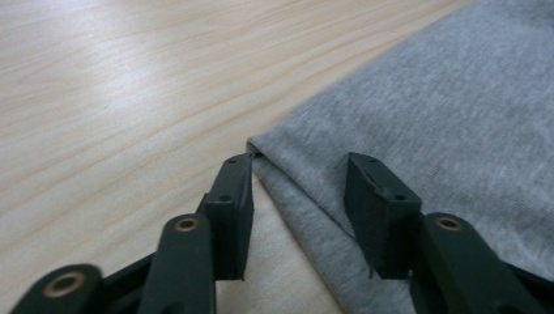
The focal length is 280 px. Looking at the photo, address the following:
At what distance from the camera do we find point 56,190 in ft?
0.368

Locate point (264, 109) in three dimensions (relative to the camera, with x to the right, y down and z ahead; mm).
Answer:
(-6, -24, 142)

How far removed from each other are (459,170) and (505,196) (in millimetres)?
16

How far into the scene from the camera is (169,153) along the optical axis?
0.409 ft

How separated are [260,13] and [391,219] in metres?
0.165

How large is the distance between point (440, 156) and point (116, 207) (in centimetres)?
12.9

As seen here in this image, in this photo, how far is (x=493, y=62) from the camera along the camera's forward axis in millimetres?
165

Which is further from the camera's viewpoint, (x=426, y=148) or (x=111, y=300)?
(x=426, y=148)

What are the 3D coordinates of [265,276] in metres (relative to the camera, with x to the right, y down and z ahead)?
(-0.004, 0.042, 0.101)

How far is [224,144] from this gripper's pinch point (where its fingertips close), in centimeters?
3.9

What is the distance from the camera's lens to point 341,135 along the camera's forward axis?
0.367 feet

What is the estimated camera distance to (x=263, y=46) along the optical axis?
0.552ft

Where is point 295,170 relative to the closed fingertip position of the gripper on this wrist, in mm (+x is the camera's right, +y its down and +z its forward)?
(-3, -3, -13)

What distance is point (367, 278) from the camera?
0.083 m

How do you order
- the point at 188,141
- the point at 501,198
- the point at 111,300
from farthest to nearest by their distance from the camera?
1. the point at 188,141
2. the point at 501,198
3. the point at 111,300

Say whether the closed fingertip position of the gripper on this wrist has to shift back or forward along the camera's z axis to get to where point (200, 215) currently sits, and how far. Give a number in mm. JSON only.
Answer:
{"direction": "back", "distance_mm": 44}

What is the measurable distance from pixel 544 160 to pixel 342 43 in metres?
0.116

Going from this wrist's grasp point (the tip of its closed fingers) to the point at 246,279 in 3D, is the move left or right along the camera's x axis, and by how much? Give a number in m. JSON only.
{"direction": "left", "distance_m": 0.020}

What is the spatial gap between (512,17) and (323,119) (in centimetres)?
17.9

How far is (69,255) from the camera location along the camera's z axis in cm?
10.0

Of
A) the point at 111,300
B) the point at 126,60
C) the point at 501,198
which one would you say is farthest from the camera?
the point at 126,60

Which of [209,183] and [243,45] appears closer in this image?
[209,183]

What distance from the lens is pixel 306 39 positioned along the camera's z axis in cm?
17.5

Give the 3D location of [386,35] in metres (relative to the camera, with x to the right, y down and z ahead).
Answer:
(0.071, -0.079, 0.183)

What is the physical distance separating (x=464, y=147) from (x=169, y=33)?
0.547 feet

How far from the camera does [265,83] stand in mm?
152

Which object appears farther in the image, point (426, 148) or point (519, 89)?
point (519, 89)
